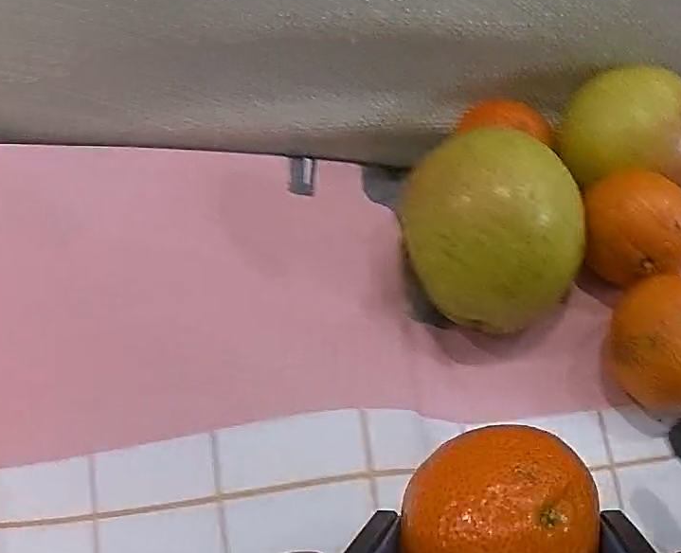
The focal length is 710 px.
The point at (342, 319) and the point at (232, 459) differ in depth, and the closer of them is the point at (232, 459).
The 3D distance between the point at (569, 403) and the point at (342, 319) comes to 8 cm.
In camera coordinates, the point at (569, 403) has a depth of 22 cm.
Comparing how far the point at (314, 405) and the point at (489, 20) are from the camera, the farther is the point at (489, 20).
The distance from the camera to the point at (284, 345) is 23 cm.
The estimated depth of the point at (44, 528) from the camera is 20 cm.
